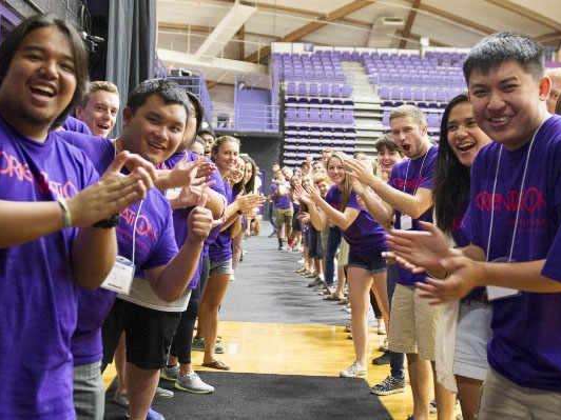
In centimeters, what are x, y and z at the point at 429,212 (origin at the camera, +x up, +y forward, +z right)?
(-1, 307, 75)

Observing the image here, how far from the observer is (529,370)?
1.50 m

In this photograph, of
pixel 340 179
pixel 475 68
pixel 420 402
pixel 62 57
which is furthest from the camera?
pixel 340 179

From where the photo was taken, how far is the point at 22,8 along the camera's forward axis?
415 cm

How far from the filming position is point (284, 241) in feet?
51.4

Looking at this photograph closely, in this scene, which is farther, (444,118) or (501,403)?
(444,118)

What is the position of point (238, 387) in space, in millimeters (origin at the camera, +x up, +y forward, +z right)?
(-1154, 4027, -268)

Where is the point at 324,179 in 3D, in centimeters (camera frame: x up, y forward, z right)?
(32, 652, 46)

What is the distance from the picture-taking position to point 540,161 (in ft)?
5.22

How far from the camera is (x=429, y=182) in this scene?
2923 millimetres

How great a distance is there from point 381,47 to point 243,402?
73.1 ft

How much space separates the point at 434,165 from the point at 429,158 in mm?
366

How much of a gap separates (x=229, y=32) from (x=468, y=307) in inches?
795

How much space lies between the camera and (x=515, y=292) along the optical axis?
155cm

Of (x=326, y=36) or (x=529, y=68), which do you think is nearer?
(x=529, y=68)

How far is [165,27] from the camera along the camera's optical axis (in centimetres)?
2313

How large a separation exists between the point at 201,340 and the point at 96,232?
390 centimetres

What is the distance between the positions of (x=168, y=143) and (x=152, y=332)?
0.95 meters

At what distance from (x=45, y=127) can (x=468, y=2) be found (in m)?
21.6

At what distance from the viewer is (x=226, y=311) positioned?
6708 mm

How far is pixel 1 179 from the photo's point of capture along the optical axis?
4.20ft

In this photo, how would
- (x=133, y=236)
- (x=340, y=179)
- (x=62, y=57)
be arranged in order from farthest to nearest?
1. (x=340, y=179)
2. (x=133, y=236)
3. (x=62, y=57)

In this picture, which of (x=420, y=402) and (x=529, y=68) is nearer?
(x=529, y=68)
